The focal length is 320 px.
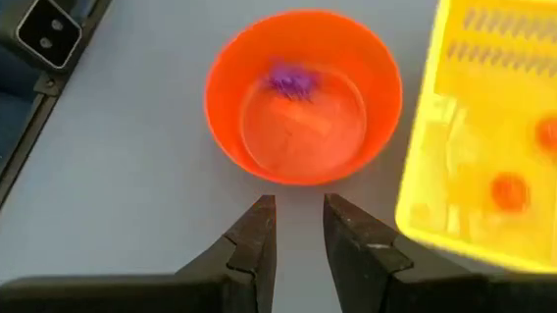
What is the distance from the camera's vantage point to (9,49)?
0.752 ft

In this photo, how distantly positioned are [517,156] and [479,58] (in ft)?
0.234

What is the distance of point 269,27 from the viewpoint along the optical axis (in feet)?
0.712

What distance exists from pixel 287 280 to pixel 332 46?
16.0 centimetres

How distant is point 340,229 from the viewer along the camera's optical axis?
0.281 ft

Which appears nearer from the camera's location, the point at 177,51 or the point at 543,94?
the point at 543,94

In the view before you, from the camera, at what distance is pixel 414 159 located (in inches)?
6.32

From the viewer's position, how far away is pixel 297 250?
204 mm

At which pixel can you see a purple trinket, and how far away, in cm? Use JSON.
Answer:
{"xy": [291, 79], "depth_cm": 23.7}

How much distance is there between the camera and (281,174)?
0.218 m

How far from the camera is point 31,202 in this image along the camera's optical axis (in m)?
0.233

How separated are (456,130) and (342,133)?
0.076 m

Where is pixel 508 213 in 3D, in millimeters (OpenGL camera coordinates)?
(140, -35, -197)

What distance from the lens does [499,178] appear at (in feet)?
0.670

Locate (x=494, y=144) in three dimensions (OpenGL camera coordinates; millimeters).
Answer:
(141, 8, -212)

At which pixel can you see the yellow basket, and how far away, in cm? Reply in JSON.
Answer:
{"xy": [426, 219], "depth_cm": 20.0}

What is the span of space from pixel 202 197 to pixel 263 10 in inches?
6.56

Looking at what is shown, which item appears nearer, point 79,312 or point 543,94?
point 79,312

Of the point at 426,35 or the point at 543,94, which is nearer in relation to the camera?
the point at 543,94

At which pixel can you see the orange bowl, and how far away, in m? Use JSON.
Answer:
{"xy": [225, 130], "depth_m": 0.207}
